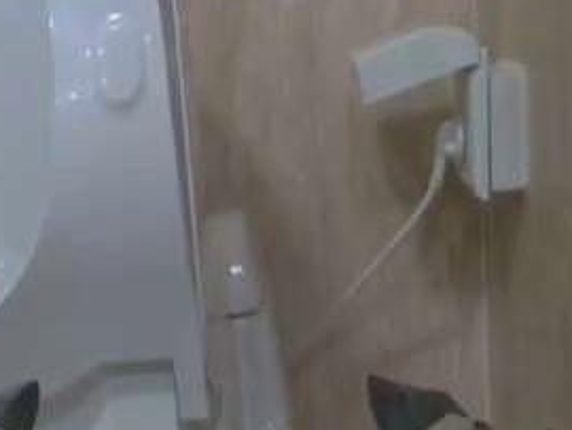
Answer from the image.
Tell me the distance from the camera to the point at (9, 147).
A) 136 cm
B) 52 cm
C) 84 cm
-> B)
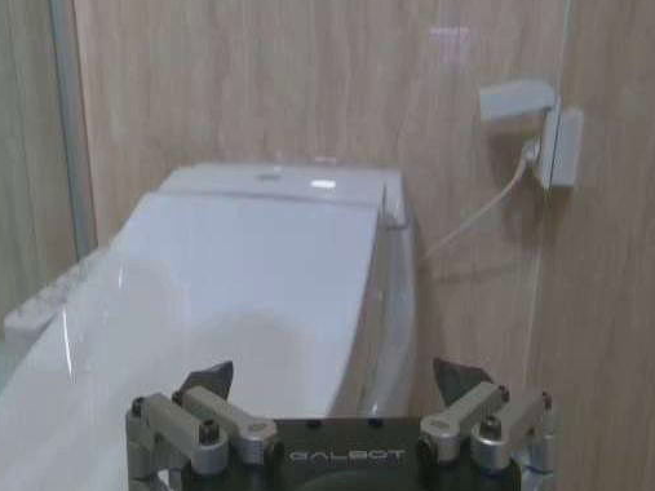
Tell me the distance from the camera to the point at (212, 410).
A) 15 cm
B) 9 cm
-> A)
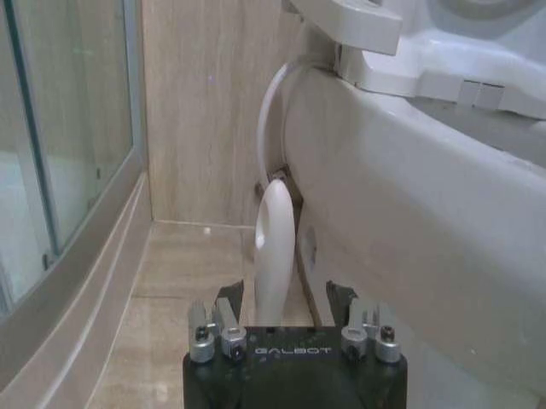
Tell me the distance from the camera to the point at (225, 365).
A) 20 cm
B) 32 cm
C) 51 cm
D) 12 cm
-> D)
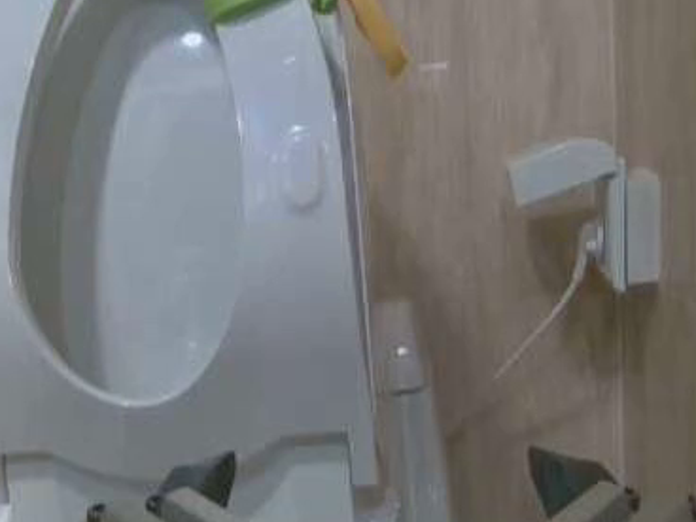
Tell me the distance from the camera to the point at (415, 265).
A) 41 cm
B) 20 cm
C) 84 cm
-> C)
